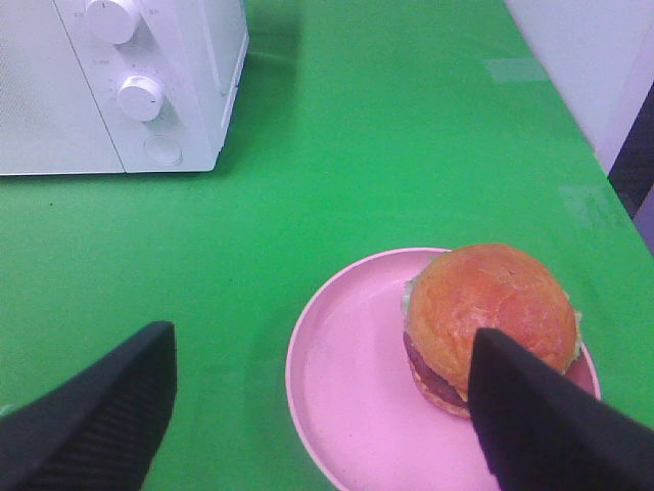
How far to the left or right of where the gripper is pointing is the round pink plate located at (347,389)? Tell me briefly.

1.9 cm right, more or less.

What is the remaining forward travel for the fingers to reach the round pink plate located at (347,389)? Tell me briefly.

Around 20.5 cm forward.

